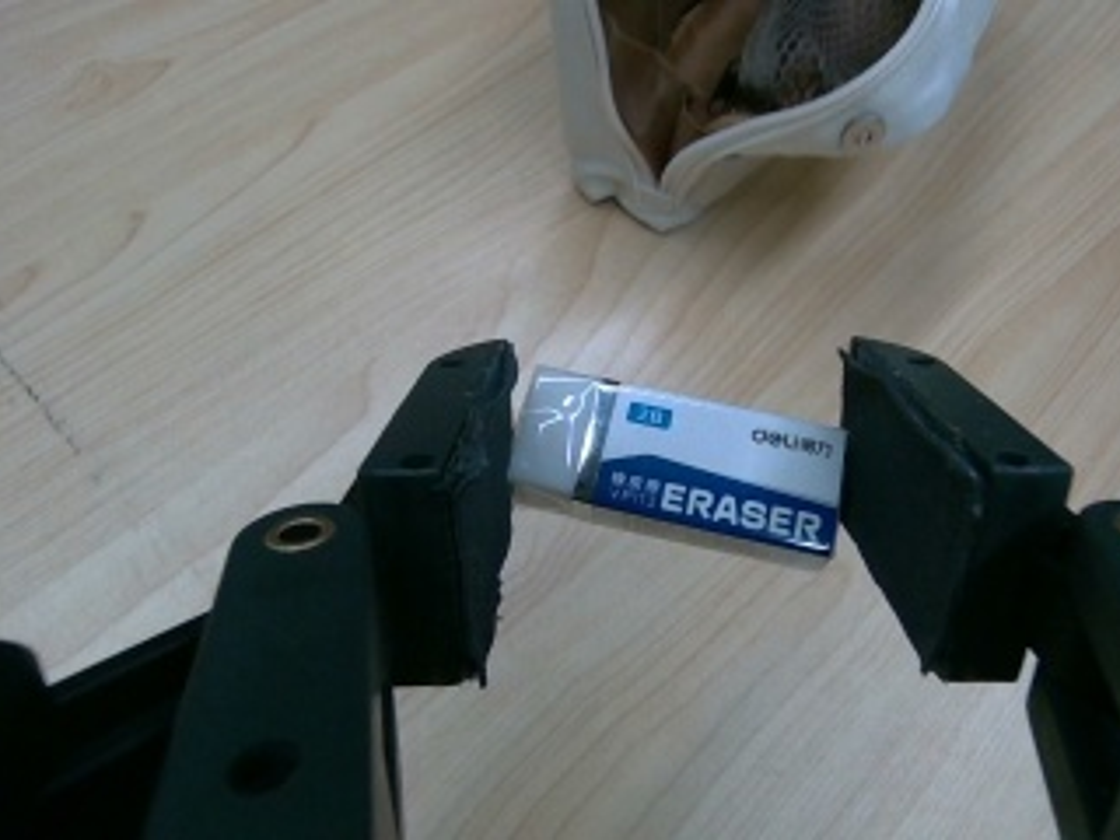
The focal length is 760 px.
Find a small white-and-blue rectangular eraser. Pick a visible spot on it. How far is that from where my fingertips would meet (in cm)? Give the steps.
Where the fingertips would meet: pixel (660, 387), depth ~ 10.8 cm
Small white-and-blue rectangular eraser: pixel (680, 463), depth ~ 9.6 cm
Ahead = object depth - fingertip depth = 9.6 - 10.8 = -1.2 cm
Right of the fingertips ~ 0.2 cm
Down from the fingertips ~ 1.0 cm
Total distance = sqrt(ahead**2 + right**2 + down**2) = sqrt((-1.2)**2 + 0.2**2 + 1.0**2) = 1.6 cm
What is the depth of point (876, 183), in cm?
27.0
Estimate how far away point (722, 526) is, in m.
0.093
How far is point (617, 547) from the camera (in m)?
0.194
